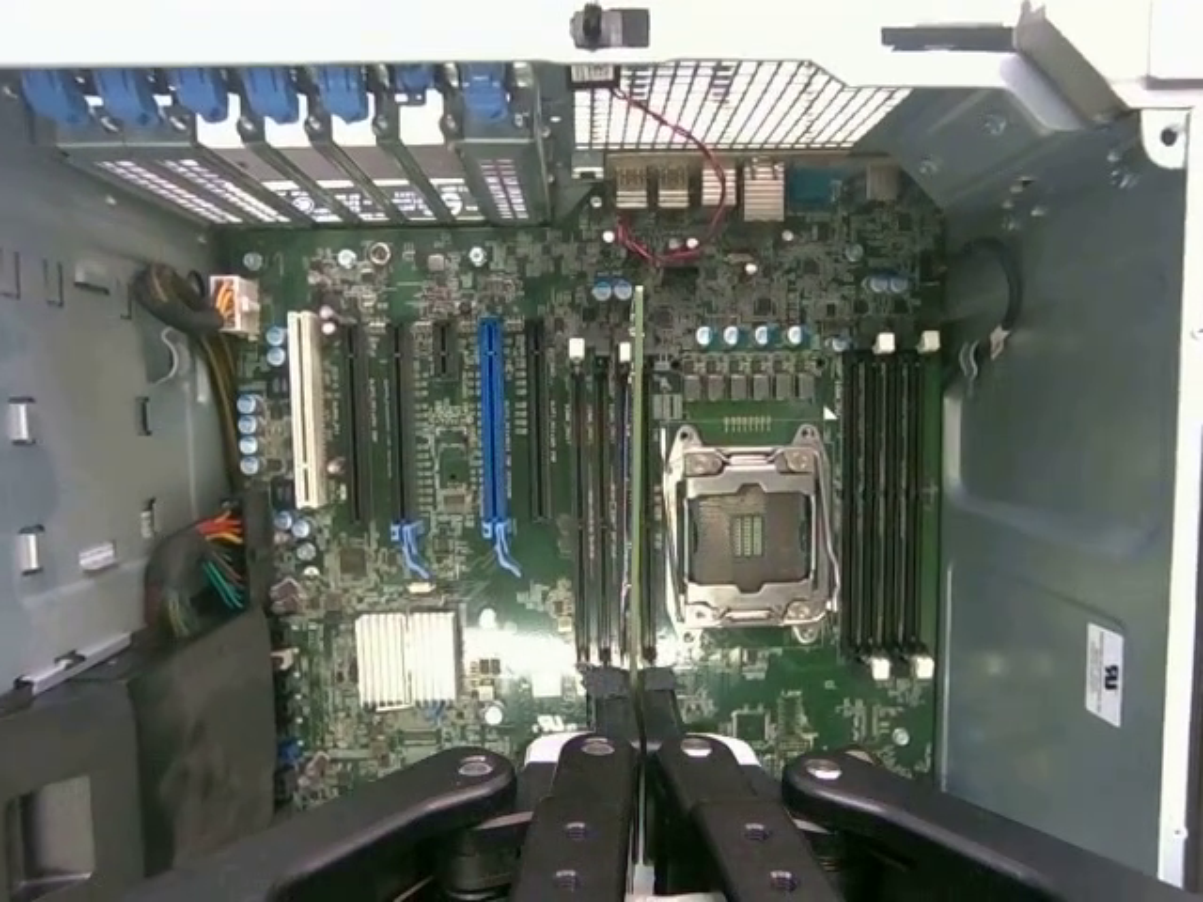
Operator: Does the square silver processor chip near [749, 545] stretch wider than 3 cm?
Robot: Yep
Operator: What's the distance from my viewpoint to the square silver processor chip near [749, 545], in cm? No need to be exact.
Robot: 34
